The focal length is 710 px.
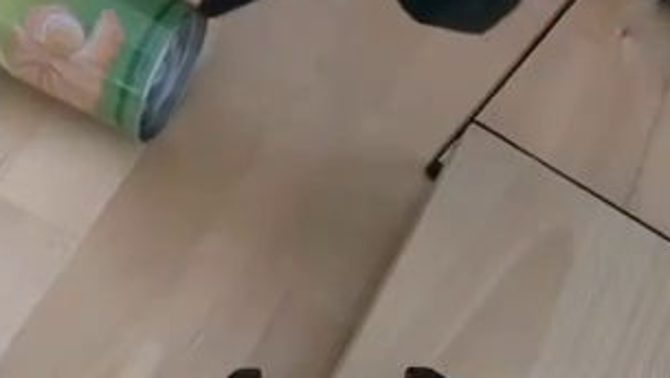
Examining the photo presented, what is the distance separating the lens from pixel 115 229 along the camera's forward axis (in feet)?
1.07

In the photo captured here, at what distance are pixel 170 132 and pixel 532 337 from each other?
196 mm

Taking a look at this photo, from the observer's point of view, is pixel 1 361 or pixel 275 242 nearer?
pixel 1 361

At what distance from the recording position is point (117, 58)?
0.980 feet

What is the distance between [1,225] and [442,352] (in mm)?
205

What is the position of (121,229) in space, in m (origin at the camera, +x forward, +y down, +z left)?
(0.328, 0.019, 0.101)

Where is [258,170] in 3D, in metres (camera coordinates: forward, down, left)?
(0.360, -0.009, 0.039)

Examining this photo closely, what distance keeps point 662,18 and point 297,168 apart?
268mm

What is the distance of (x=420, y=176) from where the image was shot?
0.38m

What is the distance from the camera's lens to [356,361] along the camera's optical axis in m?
0.28

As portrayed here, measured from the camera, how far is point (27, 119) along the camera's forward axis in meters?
0.34

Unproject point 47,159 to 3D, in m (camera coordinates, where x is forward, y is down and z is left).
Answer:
(0.332, -0.014, 0.138)

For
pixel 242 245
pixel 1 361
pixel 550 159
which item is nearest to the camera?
pixel 1 361

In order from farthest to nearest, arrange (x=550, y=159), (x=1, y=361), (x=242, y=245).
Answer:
1. (x=550, y=159)
2. (x=242, y=245)
3. (x=1, y=361)

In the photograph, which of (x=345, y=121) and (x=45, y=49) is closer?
(x=45, y=49)

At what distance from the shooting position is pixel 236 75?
0.38 meters

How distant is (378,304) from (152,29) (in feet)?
0.49

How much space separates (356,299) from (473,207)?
70mm

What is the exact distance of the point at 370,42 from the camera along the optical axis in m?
0.41

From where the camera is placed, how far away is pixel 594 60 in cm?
45.0

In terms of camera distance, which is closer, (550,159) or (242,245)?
(242,245)

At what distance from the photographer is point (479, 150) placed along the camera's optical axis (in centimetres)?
34.1
